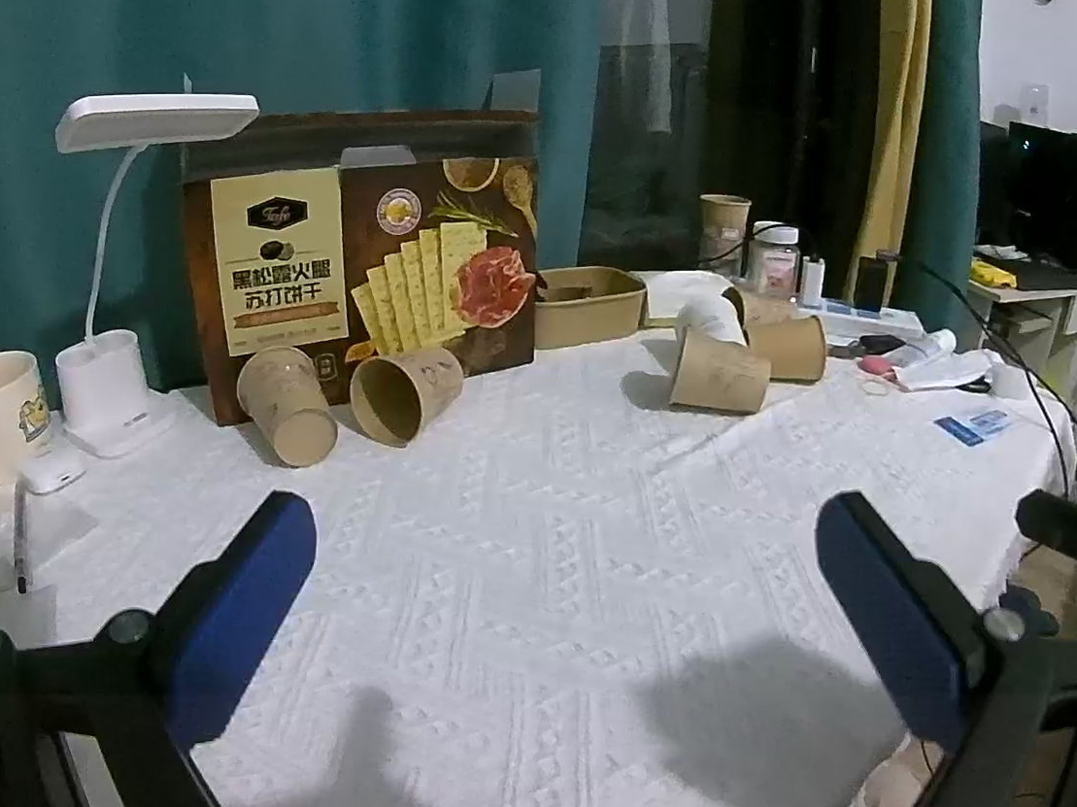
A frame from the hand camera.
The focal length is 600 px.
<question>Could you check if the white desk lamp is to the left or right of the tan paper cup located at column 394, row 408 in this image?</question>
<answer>left</answer>
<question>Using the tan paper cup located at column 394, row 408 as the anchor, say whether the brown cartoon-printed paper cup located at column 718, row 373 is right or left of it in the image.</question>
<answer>right</answer>
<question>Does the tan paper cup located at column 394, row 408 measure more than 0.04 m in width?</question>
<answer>Yep</answer>
